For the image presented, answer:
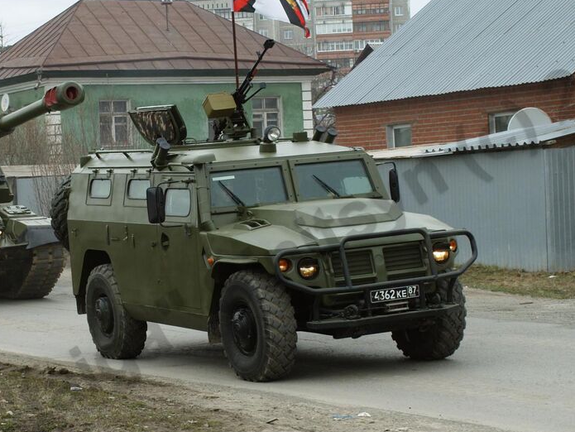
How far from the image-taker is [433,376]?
11926 mm

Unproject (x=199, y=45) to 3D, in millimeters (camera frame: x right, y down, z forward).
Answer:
(-2897, -5599, 45326)

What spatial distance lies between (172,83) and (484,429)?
35406mm

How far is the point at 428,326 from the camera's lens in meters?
12.5

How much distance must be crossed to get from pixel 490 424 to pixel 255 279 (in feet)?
9.39

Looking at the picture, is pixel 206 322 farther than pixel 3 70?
No

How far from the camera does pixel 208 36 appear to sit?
152 feet

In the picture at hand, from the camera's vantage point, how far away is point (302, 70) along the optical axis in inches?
1796

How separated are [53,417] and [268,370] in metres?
2.22

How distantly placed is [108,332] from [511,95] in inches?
644

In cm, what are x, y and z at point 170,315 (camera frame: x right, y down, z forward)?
(-111, 95, 1298)

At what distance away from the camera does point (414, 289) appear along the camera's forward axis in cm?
1185

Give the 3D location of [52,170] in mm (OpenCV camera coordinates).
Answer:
(-5919, -1160, 34333)

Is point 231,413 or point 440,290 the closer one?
point 231,413

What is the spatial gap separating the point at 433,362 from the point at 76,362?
147 inches

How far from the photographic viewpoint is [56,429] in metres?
9.86

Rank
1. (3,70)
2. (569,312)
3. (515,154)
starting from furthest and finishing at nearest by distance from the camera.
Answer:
(3,70), (515,154), (569,312)

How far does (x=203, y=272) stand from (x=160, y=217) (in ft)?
2.25

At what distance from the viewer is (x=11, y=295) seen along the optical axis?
2103cm

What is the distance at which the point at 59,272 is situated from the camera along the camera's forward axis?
20.7 meters

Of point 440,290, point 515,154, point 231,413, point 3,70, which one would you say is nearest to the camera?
point 231,413

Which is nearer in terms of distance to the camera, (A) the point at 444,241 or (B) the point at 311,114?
(A) the point at 444,241

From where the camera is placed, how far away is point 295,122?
45953 millimetres
